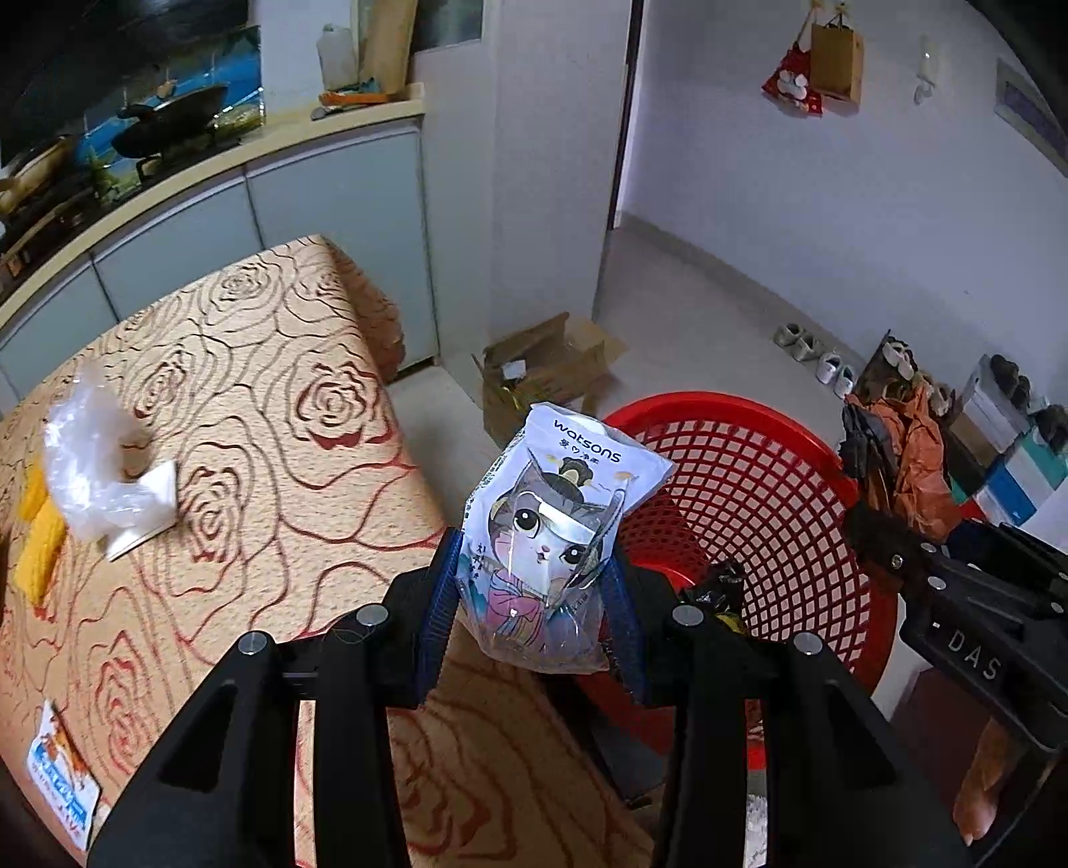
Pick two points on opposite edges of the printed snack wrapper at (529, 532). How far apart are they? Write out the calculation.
Actual span ≈ 4.1 cm
Edges: (464, 511), (607, 559)
Span in pixels = √((607 − 464)² + (559 − 511)²) = 151 px
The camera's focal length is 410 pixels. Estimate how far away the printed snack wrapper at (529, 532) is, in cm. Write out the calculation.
Distance = focal length × actual span / span in pixels = 410 × 4.1 / 151 = 11.1 cm
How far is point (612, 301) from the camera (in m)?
1.517
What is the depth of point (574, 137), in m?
0.628
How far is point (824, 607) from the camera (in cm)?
19.7
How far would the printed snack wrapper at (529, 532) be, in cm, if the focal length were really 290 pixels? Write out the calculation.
Distance = focal length × actual span / span in pixels = 290 × 4.1 / 151 = 7.9 cm
